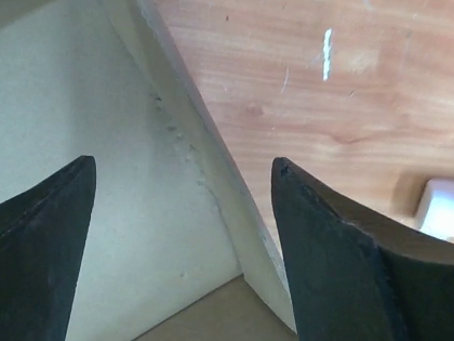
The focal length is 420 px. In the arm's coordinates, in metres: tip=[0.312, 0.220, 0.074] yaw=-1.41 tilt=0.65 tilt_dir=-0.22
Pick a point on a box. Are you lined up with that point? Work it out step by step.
Box: at (10, 51)
Where the gripper would land if it went straight down: (142, 123)
Offset right in the image ~ -0.055 m
Offset up in the image ~ 0.036 m
Image right, in the arm's axes = (cos(yaw), sin(yaw)) = (cos(-1.41), sin(-1.41)) = (0.160, -0.987)
Image up, in the arm's axes = (-sin(yaw), cos(yaw)) = (0.987, 0.160)
Move = offset right * image right + offset up * image up = -0.055 * (0.160, -0.987) + 0.036 * (0.987, 0.160) = (0.027, 0.060) m
New position = tip + move = (0.312, 0.220) + (0.027, 0.060) = (0.339, 0.280) m
Distance to move = sqrt(0.027**2 + 0.060**2) = 0.066 m
Lined up (within 0.02 m)? 0.066 >= 0.02, so no
